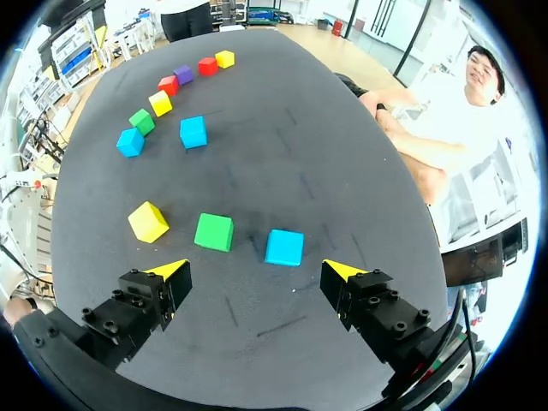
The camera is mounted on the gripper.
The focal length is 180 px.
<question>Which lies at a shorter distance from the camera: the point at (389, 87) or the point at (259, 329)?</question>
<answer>the point at (259, 329)</answer>
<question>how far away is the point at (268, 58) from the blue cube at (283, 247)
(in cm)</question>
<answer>approximately 42.0 cm</answer>
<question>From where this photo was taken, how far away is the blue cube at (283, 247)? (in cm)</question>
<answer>approximately 15.8 cm</answer>
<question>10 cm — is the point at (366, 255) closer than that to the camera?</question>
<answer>no</answer>
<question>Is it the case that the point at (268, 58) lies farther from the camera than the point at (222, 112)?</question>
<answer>yes</answer>
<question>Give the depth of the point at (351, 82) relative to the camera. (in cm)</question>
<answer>approximately 56.9 cm</answer>
